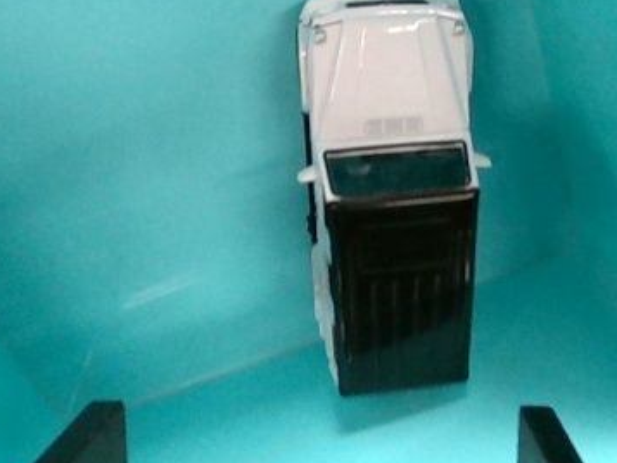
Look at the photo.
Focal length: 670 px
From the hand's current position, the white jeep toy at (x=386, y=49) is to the right.
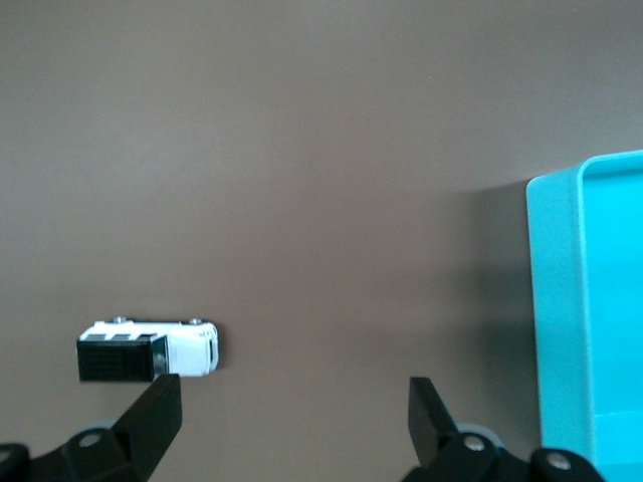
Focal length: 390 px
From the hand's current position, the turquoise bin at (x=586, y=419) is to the right.
